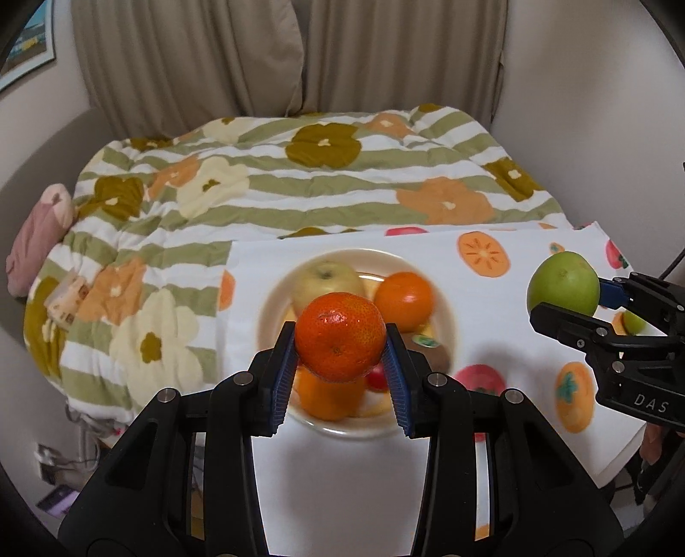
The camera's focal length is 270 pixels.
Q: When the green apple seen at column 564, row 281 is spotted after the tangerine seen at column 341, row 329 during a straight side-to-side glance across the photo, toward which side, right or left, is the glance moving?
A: right
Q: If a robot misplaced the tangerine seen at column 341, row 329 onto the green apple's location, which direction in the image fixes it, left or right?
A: left
